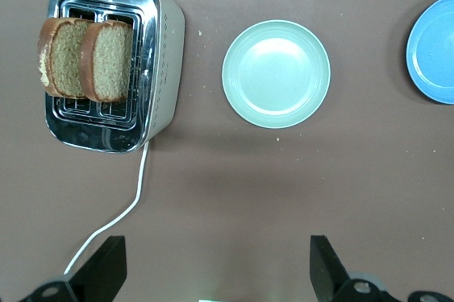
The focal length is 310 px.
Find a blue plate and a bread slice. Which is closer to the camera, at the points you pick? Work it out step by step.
Blue plate: pixel (450, 54), depth: about 57.4 cm
Bread slice: pixel (104, 70), depth: about 39.5 cm
Comparison: 39.5 < 57.4
Answer: bread slice
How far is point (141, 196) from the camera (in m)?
0.66
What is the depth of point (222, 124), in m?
0.62
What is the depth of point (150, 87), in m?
0.43
